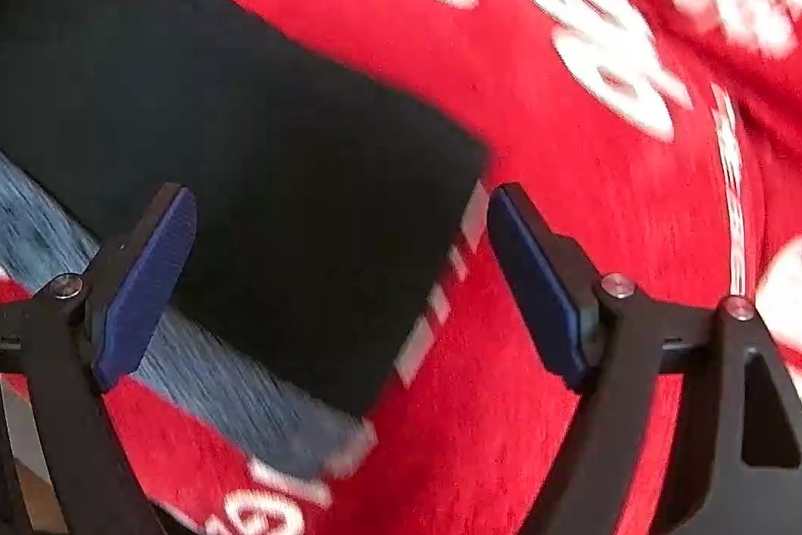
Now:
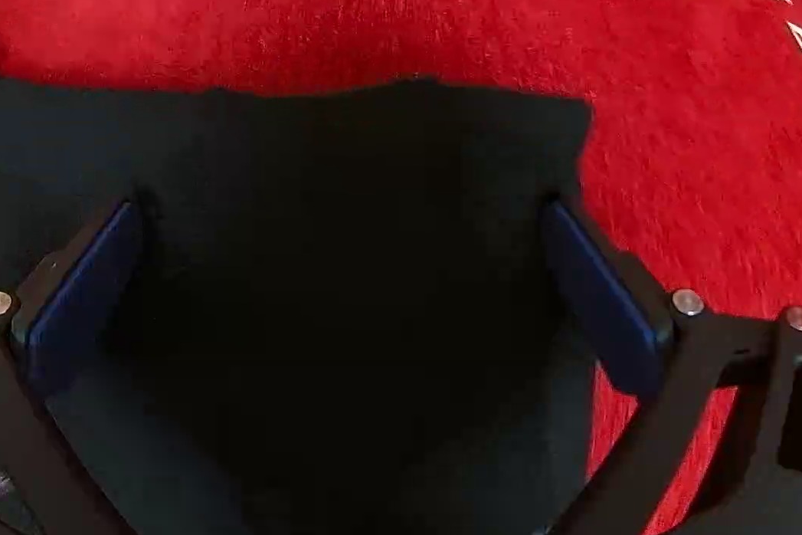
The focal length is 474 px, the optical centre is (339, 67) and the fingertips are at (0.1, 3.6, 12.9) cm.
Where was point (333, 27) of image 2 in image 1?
[396, 36]
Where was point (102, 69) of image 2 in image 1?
out of view
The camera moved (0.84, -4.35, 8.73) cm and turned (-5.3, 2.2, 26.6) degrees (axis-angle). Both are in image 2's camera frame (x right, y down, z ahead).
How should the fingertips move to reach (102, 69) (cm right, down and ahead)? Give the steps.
Match in image 1: out of view, so can't triangulate
Depth ≈ 20.1 cm
Right of the camera ≈ -11.0 cm
Down from the camera ≈ 0.1 cm
From the fingertips = (right, down, depth) - fingertips = (-11.0, 0.1, 20.1) - (0.1, 3.6, 12.9) = (-11.1, -3.5, 7.2) cm
Between the fingers? no
